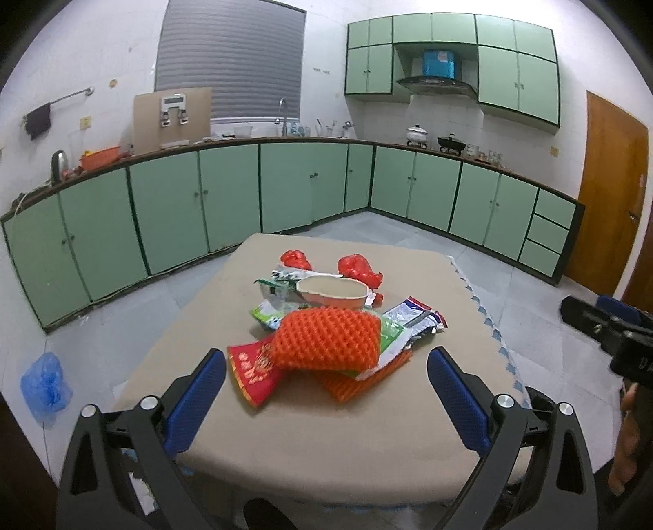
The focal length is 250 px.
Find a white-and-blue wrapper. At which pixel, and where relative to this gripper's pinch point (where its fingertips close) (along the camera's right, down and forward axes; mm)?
[416,318], offset (137, 28, 230)

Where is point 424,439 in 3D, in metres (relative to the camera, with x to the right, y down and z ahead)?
(0.109, 0.181, 0.220)

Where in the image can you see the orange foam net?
(327, 345)

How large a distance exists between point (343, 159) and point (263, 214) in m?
0.893

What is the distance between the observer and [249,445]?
0.210m

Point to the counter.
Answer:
[327, 449]

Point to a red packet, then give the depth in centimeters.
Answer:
(253,371), 26.9 centimeters

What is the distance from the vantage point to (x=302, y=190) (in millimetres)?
1856

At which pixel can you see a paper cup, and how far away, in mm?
(331, 292), 284 mm

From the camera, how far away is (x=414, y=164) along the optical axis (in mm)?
2059

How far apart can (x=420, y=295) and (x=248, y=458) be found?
399mm

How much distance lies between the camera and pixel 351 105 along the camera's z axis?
2436mm

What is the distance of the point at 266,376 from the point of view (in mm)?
261

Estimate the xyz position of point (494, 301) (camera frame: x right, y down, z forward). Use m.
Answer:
(1.034, 0.150, 1.292)

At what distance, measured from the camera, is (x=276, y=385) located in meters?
0.261

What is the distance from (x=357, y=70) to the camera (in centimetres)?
203.9

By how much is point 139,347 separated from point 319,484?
108.2 cm

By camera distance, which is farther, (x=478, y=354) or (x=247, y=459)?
(x=478, y=354)

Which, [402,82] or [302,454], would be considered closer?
[302,454]

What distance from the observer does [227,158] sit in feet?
4.342

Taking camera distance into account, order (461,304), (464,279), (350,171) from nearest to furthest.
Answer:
(461,304) < (464,279) < (350,171)

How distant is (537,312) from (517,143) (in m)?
1.653
